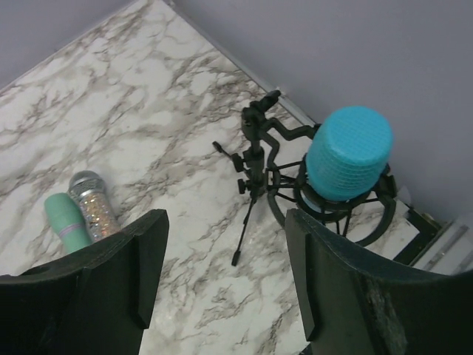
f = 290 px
(1) A helper must lay a rope straight from the camera to one object. Which requires the longest rope, the teal microphone seen at (63, 212) or the blue microphone seen at (347, 157)?
1: the teal microphone
2: the blue microphone
Solution: 1
(2) Relative to the teal microphone seen at (63, 212), does the blue microphone seen at (347, 157) belong to the background or the foreground of the shot?
1: the foreground
2: the background
Solution: 1
(3) Reading this photo left to right like a line of text, which comes first, the glitter microphone seen at (86, 184) or the blue microphone seen at (347, 157)?
1: the glitter microphone
2: the blue microphone
Solution: 1
(4) Pushing it away from the image centre, which direction does the glitter microphone seen at (86, 184) go: right or left?
1: right
2: left
Solution: 2
(5) Suppose the robot spins its wrist half a turn around the camera's viewing axis. Would the blue microphone seen at (347, 157) then appear right or left of the teal microphone seen at (63, 212)?
1: left
2: right
Solution: 1
